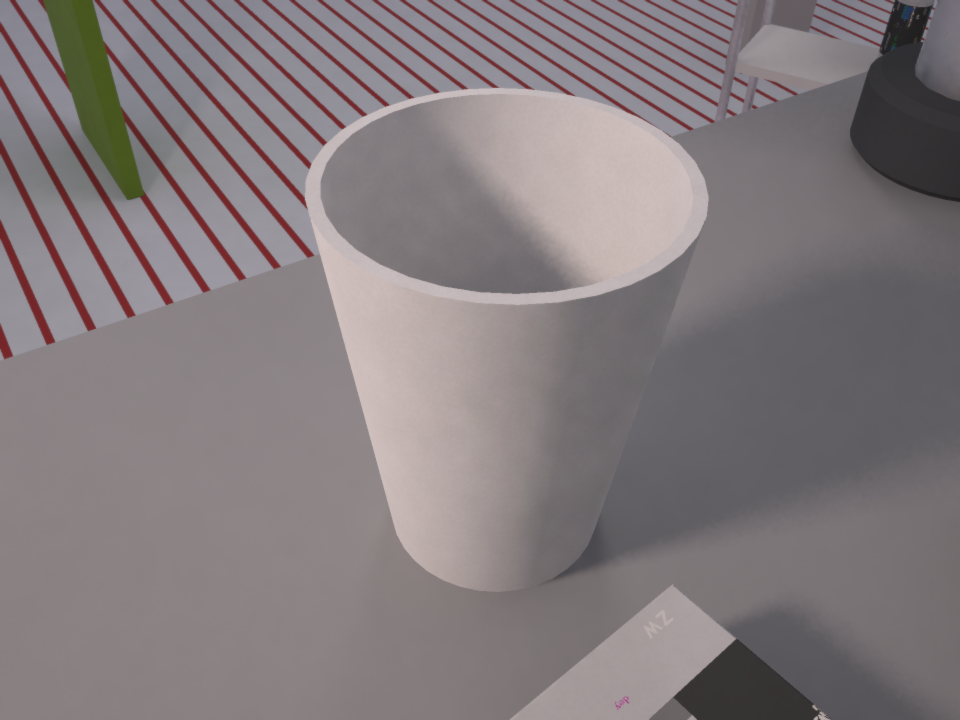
What's the camera depth reading for the cup near (x=502, y=372) in cm?
17.3 centimeters.

What's the camera depth reading for pixel (x=301, y=126) in cm?
180.8 centimeters.

What's the camera depth reading for pixel (x=596, y=595) in cm?
23.8 centimeters.

What's the camera depth reading for pixel (x=577, y=153) in cm?
22.1 centimeters.

What's the camera depth reading for pixel (x=589, y=554) in cm?
24.7 centimeters.

What's the camera depth reading for pixel (x=439, y=47) in cm?
208.2 centimeters.

i need the depth for pixel (x=536, y=131)
Report lengths in cm.
22.1 centimeters.

